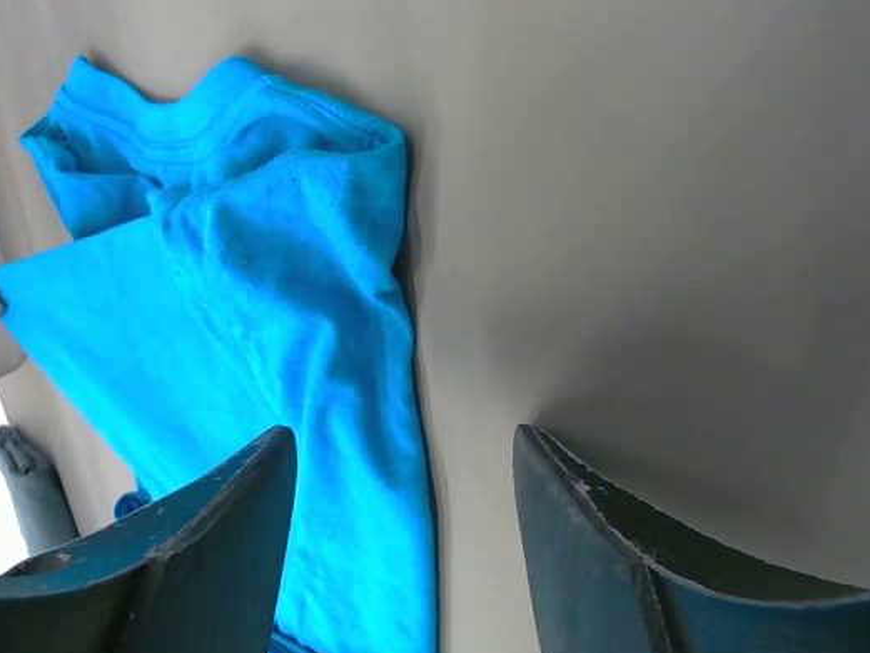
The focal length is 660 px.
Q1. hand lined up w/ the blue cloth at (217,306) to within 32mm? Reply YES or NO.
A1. NO

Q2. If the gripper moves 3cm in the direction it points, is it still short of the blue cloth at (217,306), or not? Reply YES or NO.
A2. YES

